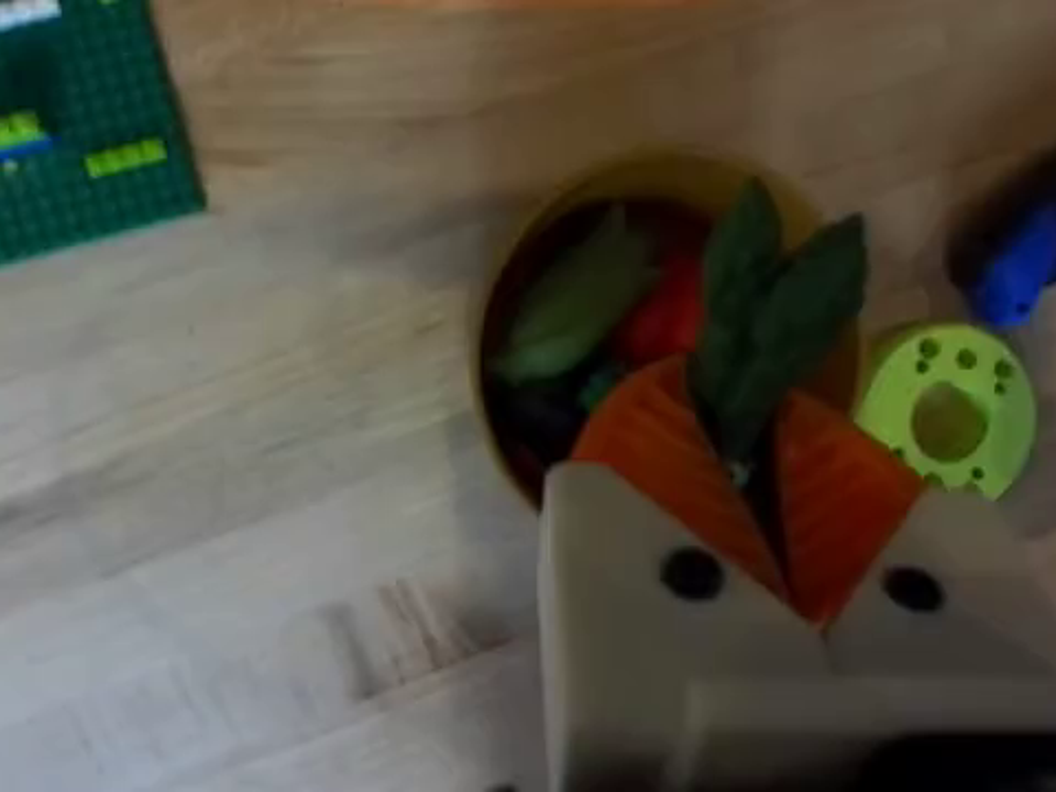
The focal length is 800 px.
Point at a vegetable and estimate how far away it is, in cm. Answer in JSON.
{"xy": [599, 278], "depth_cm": 30.7}
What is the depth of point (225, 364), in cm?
35.8
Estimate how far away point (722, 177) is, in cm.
28.4
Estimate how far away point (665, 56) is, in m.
0.380
